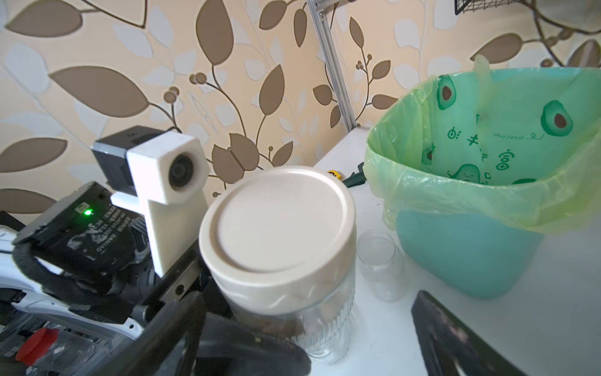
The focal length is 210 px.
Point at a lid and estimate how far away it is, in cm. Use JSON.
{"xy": [276, 238], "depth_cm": 10.4}
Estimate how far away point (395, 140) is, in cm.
34.7
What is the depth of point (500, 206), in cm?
18.3
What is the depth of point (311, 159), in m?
0.861
